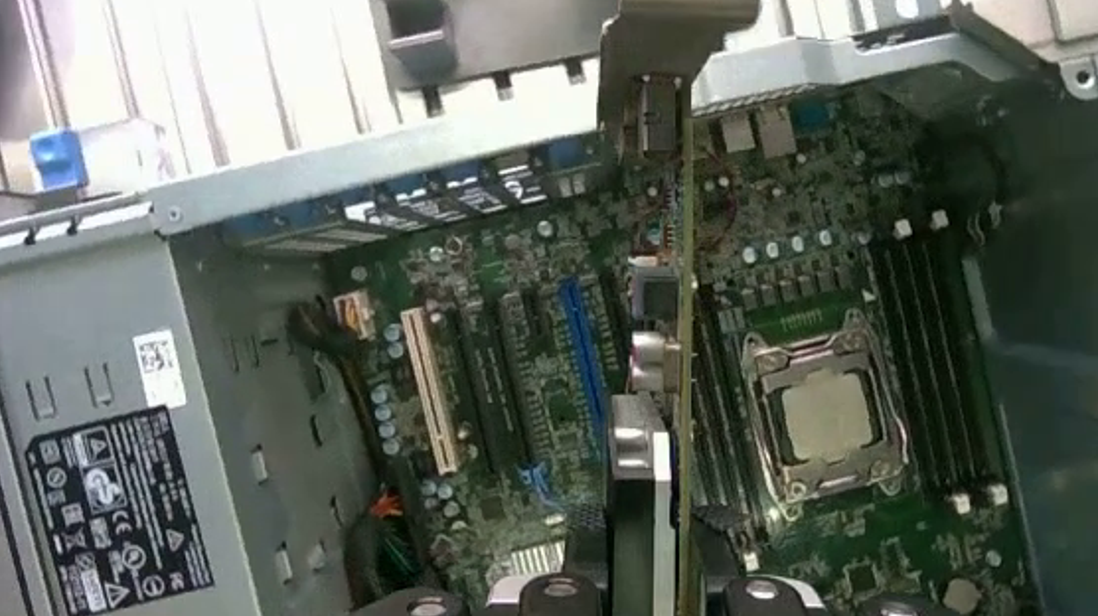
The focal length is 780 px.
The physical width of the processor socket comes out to 3.0 in.
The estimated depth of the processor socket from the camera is 16.1 in.
